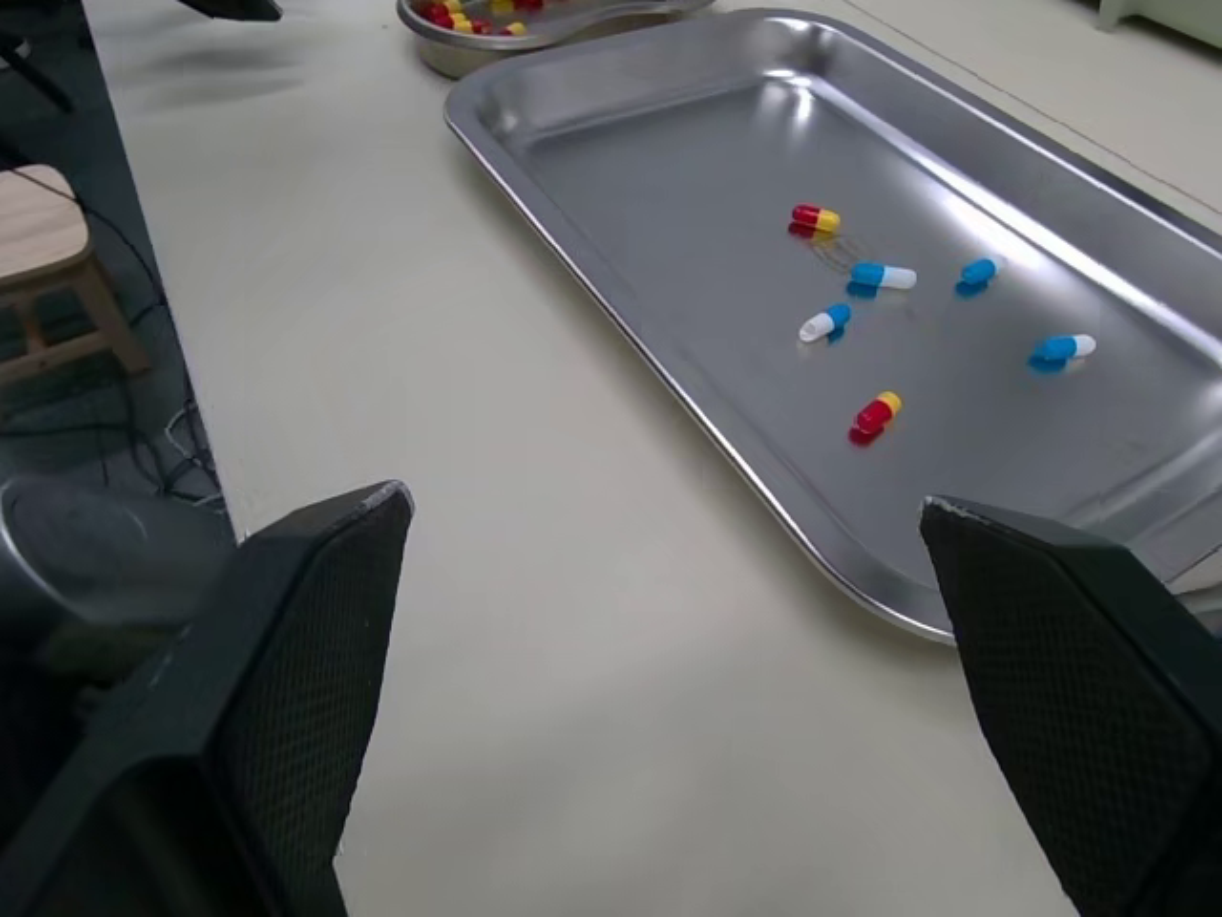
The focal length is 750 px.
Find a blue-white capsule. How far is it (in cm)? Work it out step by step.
Location: (825, 323)
Endpoints: (798, 336), (849, 310)
Apparent span = sqrt((849 - 798)**2 + (336 - 310)**2) = 57 px
Actual span ~ 2.0 cm
Distance = focal length * actual span / apparent span = 750 * 2.0 / 57 = 26.3 cm
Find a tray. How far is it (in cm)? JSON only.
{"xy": [659, 151], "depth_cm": 32.6}
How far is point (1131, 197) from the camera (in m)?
0.27
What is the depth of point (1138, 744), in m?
0.06
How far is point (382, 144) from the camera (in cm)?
32.7
